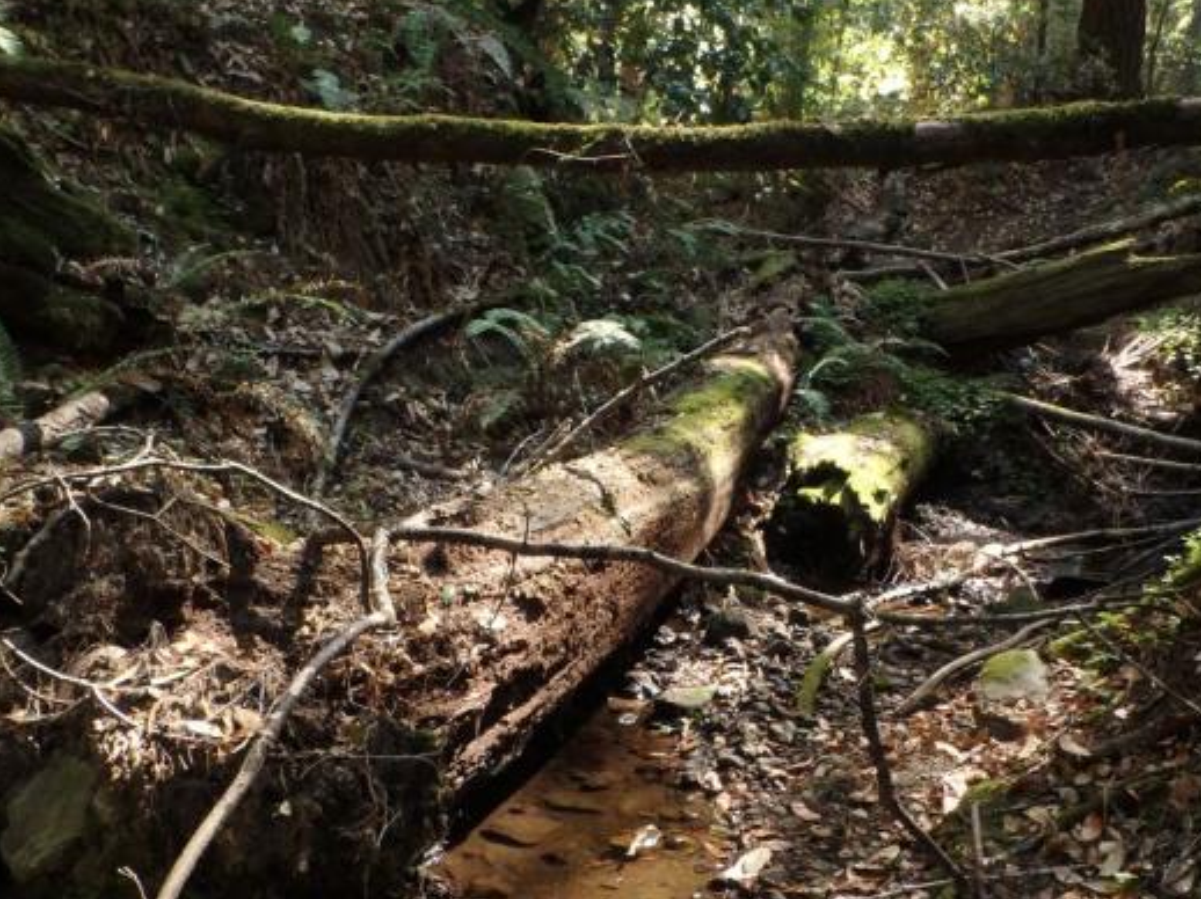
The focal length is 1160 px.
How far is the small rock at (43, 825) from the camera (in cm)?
327.5
